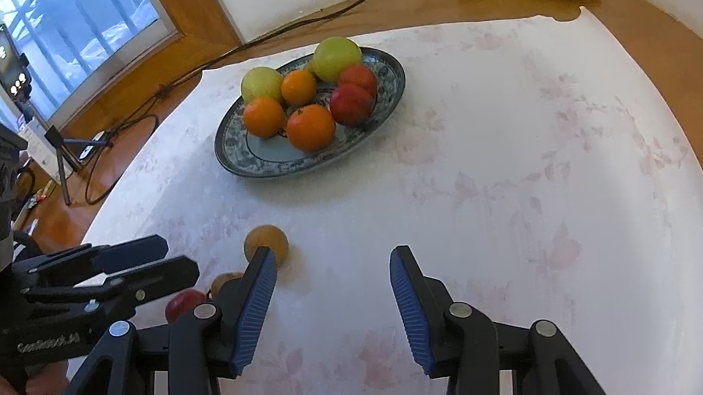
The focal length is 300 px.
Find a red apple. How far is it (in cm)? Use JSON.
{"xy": [351, 105], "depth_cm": 20.5}
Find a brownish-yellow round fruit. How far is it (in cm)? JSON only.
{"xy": [270, 237], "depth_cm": 16.3}
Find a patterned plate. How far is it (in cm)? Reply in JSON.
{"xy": [243, 153], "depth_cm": 24.6}
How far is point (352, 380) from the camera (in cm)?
11.5
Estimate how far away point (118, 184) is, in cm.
32.8
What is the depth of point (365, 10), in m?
0.431
